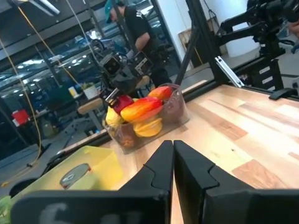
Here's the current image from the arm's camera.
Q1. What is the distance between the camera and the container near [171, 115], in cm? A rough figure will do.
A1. 60 cm

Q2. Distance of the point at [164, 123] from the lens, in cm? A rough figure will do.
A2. 60 cm

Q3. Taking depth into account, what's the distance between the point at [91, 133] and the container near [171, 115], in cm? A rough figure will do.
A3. 227 cm

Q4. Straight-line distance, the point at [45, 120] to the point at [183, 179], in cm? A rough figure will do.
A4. 536 cm

